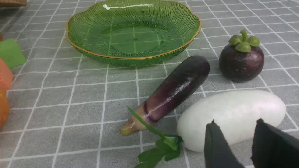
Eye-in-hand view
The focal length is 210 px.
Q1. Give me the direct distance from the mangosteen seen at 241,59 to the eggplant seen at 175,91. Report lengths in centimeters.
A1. about 10.8 centimeters

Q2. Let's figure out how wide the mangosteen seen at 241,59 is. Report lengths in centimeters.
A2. about 6.2 centimeters

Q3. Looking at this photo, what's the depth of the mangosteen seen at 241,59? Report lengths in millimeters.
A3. about 298 millimeters

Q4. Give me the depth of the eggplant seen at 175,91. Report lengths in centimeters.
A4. about 27.2 centimeters

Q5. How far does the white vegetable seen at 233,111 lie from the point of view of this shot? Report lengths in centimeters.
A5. about 21.6 centimeters

